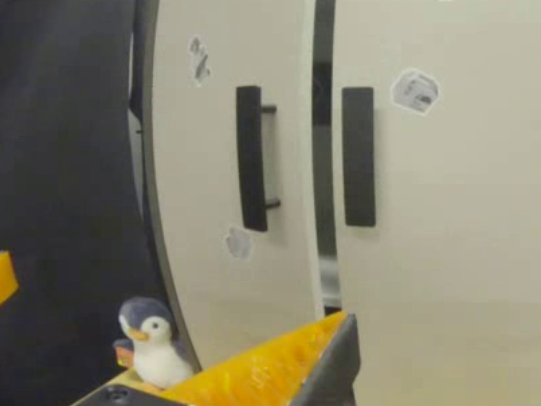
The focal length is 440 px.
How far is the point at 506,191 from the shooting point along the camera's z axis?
14.14 inches

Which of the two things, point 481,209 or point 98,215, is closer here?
point 481,209

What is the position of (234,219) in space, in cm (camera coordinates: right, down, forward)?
(-4.2, 2.1, 48.5)

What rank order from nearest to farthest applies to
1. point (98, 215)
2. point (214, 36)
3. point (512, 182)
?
point (512, 182) → point (214, 36) → point (98, 215)

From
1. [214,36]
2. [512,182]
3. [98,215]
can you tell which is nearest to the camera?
[512,182]

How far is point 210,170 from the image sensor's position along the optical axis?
49.1cm

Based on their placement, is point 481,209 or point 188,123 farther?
point 188,123

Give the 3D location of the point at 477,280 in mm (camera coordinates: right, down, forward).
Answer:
(202, 94, 394)

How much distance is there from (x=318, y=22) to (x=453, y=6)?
13.4 centimetres

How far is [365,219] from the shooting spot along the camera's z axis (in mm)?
400

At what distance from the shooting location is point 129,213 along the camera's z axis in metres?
1.29

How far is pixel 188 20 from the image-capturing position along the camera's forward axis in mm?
478

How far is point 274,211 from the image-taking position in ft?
1.47

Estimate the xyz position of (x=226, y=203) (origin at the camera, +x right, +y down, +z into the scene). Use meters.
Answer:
(-0.051, 0.002, 0.486)

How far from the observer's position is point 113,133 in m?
1.22

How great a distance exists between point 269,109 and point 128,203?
3.211 ft

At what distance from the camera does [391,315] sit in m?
0.44

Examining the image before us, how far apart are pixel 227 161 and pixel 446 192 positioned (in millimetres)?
235

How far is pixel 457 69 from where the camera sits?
348 mm

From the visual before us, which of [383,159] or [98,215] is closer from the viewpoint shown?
[383,159]

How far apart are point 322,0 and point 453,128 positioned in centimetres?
19.7

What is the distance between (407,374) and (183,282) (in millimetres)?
314

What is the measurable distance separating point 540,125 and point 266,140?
26.9 cm
